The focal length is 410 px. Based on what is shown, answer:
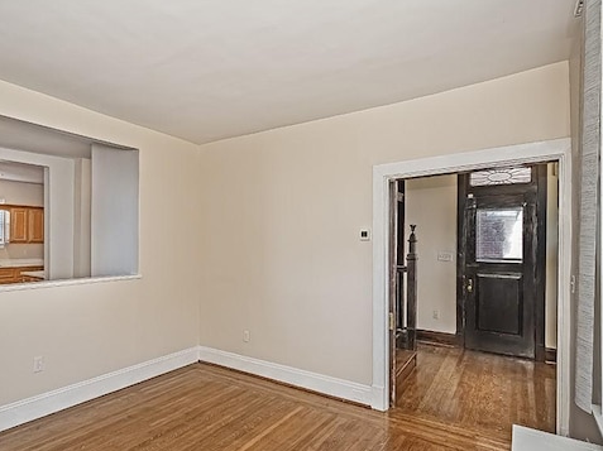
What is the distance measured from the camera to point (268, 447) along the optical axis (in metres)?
2.80

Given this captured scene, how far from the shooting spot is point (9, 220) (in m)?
7.47

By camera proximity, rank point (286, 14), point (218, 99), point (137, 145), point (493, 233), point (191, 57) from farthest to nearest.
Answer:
1. point (493, 233)
2. point (137, 145)
3. point (218, 99)
4. point (191, 57)
5. point (286, 14)

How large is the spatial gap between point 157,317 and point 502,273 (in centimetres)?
409

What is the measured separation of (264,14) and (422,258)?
4462 millimetres

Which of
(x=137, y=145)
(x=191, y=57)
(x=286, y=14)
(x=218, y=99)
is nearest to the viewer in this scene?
(x=286, y=14)

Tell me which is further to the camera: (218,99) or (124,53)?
(218,99)

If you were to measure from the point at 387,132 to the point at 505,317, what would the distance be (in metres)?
3.05

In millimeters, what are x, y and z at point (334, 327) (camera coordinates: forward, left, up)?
(3776, -292, -936)

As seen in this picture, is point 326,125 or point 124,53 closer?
point 124,53

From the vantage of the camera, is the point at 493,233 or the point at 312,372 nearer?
the point at 312,372

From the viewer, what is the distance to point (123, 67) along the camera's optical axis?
2.67 meters

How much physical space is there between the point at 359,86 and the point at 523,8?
1.18 meters

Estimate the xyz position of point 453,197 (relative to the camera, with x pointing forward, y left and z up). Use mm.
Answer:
(5709, -2014, 366)

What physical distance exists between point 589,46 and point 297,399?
318 centimetres

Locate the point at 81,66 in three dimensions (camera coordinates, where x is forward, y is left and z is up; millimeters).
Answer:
(2629, 1441, 1040)

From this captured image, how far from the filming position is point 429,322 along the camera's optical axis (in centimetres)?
580

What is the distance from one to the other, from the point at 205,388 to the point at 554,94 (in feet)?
12.0

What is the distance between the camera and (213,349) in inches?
181

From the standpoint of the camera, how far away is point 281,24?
222cm

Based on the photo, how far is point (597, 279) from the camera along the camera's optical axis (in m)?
1.72

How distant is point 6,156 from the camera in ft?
15.7

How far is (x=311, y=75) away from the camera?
2.90 meters
